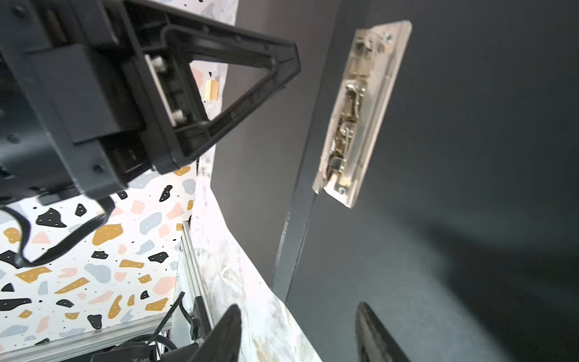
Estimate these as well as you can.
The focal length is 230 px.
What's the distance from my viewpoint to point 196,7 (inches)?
Its depth is about 17.6 inches.
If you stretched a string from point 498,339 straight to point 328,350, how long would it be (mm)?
About 106 millimetres, straight-line.
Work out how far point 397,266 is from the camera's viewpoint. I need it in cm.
It's roughly 11.7 centimetres from the lens.
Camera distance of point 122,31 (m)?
Estimated at 0.093 metres.
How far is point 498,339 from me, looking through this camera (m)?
0.082 metres, roughly.
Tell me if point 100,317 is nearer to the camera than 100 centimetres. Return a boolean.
True
